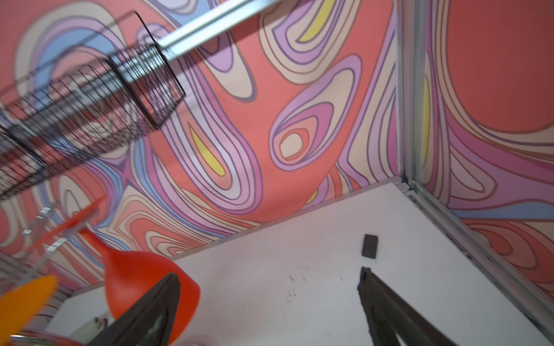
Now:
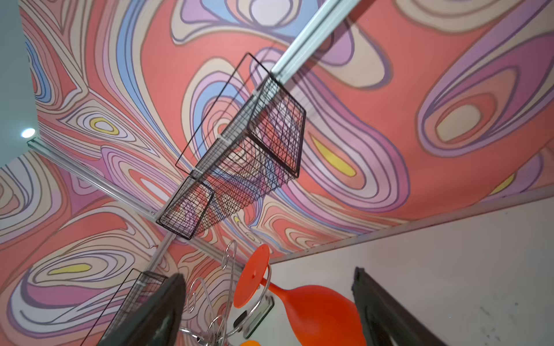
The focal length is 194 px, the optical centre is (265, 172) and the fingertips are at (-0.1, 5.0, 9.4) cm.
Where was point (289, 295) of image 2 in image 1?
[116, 254]
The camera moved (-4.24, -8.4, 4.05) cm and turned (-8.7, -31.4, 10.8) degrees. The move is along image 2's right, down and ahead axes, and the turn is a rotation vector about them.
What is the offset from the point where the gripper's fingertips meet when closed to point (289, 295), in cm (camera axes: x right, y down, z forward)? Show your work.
In image 1: (116, 254)
Lens distortion: small
Without the rotation = (116, 254) rotated by (8.7, 31.4, -10.8) degrees = (258, 221)
Shift in y = 221 - 295 = -74 px
Pixels from centre = 221 - 172 = 49 px
Depth = (focal length * move down - pixels from centre * move ahead) / shift = (194 * (-8.4) - 49 * 4.05) / (-74) = (-1629.6 - 198.45) / (-74) = -1828.05 / (-74) = 24.7 cm
Right of the camera ~ 3.1 cm
Down from the camera ~ 14.7 cm
From the fingertips = (right, down, depth) - fingertips = (3.1, 14.7, 24.7) - (-0.1, 5.0, 9.4) = (3.2, 9.7, 15.3) cm
Is that point where the fingertips would close? no
